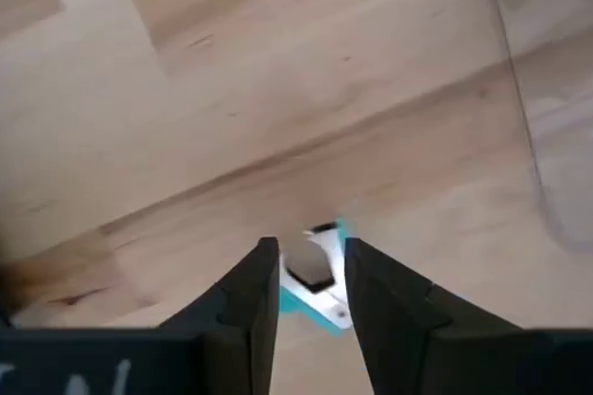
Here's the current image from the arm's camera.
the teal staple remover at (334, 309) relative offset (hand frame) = 1 inch right / 2 inches down / 2 inches forward
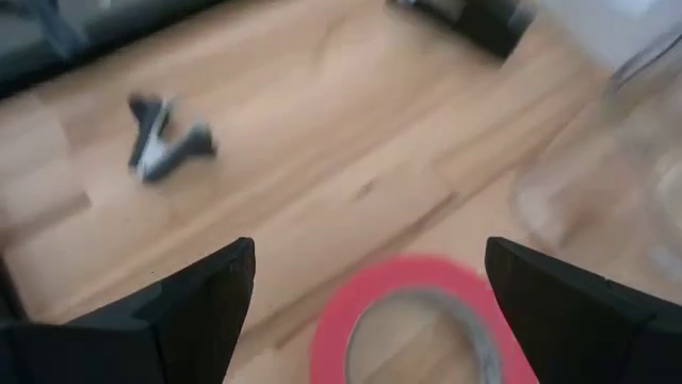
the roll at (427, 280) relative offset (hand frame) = 2 inches right / 3 inches down / 3 inches forward
